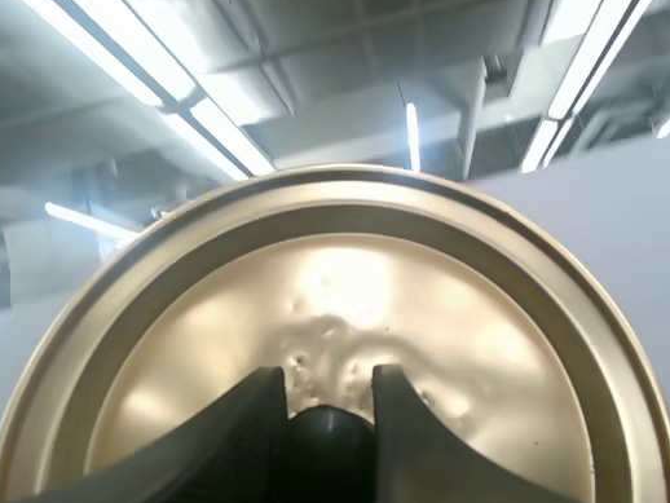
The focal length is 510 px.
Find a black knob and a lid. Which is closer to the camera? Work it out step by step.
Black knob: pixel (324, 467), depth: about 11.3 cm
Lid: pixel (326, 273), depth: about 15.0 cm
Comparison: 11.3 < 15.0
Closer to the camera: black knob
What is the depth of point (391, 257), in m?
0.151
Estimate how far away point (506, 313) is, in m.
0.146
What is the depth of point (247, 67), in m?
2.122
